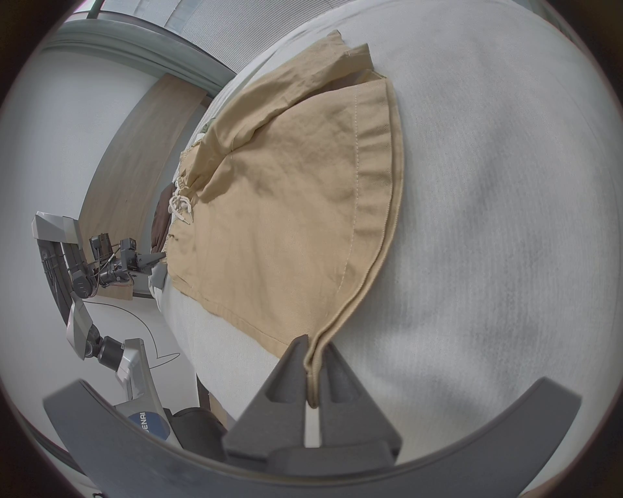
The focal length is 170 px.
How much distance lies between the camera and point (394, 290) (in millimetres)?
77

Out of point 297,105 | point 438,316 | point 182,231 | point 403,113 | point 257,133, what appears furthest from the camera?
point 182,231

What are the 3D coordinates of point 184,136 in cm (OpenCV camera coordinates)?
(-83.6, -75.4, 81.5)

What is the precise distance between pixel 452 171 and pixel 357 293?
0.264ft

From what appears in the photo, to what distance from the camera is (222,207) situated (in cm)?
20.3

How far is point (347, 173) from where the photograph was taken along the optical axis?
3.60 inches

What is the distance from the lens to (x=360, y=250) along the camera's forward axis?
8.1 centimetres

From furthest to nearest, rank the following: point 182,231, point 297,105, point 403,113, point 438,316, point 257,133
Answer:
point 182,231 > point 257,133 > point 297,105 > point 403,113 > point 438,316

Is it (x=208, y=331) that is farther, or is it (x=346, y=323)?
(x=208, y=331)

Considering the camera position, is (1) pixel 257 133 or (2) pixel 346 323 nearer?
(2) pixel 346 323

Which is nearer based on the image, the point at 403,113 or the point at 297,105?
the point at 403,113

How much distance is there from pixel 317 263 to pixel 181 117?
1.408 m

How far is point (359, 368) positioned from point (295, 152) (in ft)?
0.489

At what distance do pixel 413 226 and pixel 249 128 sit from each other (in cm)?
17.1

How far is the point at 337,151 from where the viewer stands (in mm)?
96

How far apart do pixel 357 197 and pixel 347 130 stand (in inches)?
1.81

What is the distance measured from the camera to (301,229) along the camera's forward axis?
111 mm

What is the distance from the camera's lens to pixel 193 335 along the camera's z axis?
0.219 metres

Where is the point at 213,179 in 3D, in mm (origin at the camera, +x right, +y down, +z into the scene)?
(-137, -100, 208)

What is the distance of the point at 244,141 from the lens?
15.4cm

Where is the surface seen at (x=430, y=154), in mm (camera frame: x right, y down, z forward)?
(67, -53, 74)

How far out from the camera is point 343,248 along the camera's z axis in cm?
8.9

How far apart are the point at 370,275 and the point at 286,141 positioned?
0.392ft
